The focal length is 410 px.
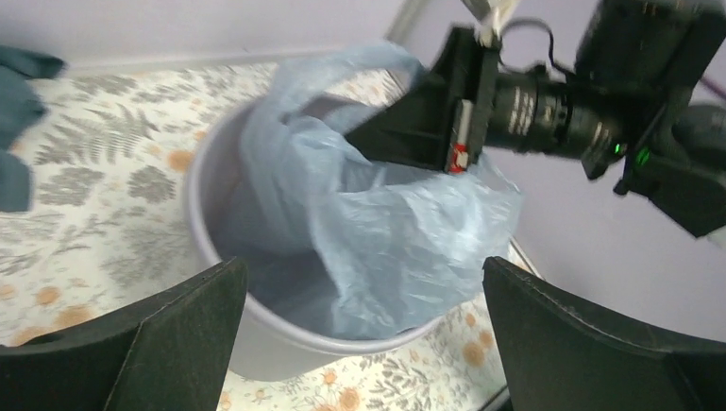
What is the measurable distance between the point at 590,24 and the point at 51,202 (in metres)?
0.59

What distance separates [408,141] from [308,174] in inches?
3.08

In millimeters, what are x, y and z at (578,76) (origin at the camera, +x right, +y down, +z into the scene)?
(146, -88, 270)

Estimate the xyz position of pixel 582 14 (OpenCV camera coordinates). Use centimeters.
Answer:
(36.3, -31.6, 66.0)

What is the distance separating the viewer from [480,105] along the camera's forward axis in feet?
0.87

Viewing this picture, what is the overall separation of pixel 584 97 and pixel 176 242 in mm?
491

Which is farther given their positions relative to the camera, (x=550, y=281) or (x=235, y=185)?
(x=550, y=281)

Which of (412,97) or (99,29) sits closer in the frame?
(412,97)

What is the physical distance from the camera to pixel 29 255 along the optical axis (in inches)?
18.16

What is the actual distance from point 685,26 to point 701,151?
77 millimetres

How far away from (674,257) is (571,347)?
0.74 metres

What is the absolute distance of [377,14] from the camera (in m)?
0.88

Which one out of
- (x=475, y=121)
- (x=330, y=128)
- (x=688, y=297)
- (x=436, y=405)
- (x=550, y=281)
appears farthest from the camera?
(x=550, y=281)

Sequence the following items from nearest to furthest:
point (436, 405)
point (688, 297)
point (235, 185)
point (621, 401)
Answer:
point (621, 401)
point (235, 185)
point (436, 405)
point (688, 297)

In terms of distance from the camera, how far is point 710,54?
22.9cm

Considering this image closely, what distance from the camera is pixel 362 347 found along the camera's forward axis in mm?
281

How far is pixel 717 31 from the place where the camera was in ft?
0.73

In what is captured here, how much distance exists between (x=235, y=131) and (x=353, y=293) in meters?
0.16

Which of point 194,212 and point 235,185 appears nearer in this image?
point 194,212

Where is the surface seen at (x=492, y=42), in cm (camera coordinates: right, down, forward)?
(8.5, -10.7, 26.4)

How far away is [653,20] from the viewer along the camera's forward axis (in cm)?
22.3

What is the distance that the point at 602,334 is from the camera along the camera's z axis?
0.07 m

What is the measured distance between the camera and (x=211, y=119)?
2.169 ft
